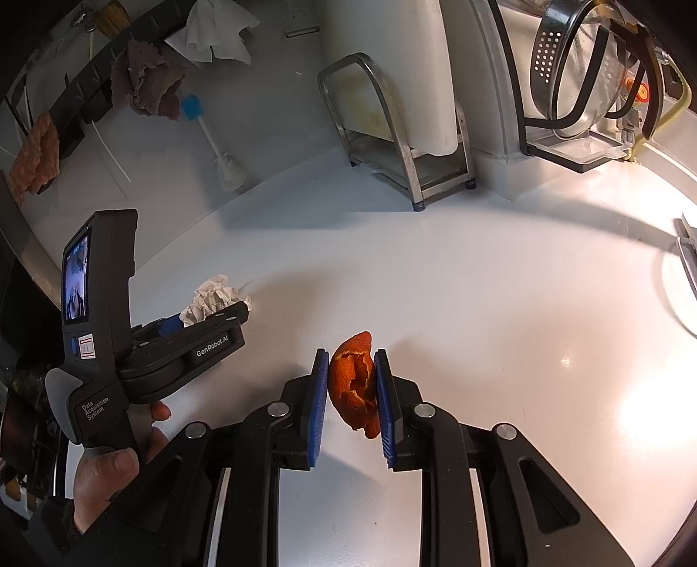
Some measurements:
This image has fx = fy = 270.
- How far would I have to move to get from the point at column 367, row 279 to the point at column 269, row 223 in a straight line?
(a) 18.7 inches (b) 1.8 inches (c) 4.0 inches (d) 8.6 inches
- d
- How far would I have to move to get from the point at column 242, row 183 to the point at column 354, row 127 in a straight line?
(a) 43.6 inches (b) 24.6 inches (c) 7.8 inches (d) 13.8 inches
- c
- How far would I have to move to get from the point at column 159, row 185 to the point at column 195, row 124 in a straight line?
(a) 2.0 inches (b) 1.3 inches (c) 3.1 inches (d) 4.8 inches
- d
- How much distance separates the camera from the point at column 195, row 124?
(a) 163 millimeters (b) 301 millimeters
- b
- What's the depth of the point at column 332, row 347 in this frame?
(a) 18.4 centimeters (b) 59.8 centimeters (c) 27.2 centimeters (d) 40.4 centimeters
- a
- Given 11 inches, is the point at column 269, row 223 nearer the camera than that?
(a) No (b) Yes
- a
